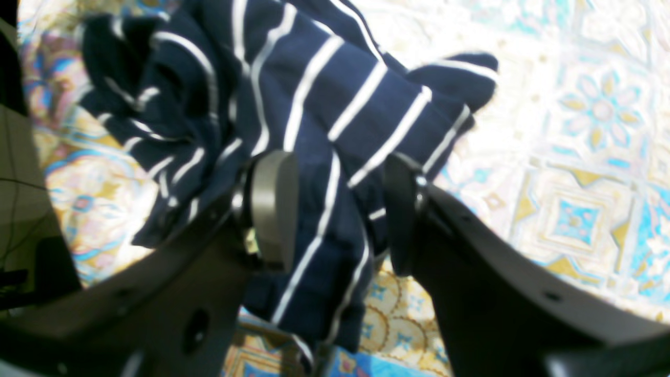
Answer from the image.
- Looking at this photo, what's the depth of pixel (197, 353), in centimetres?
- About 6.9 cm.
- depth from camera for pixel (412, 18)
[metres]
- About 0.235 m.
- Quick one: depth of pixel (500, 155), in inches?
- About 8.6 in.
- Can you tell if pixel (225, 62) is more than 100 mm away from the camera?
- Yes.
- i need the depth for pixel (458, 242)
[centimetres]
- About 7.2 cm.
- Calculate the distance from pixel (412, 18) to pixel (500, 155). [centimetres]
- About 13.1 cm.
